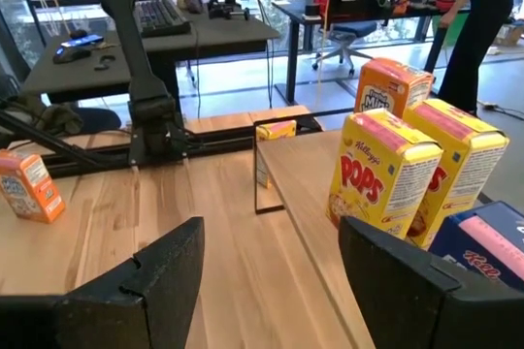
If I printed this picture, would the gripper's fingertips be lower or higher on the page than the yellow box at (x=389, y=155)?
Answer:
Lower.
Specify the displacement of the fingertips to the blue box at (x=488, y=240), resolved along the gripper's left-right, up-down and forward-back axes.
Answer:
Right: 11.7 centimetres; down: 3.5 centimetres; forward: 4.6 centimetres.
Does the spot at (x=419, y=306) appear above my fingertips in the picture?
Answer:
No.
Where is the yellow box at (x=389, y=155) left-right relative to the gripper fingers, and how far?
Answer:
Right: 9.8 centimetres.
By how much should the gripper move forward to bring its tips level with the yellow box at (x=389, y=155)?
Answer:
13.4 centimetres.
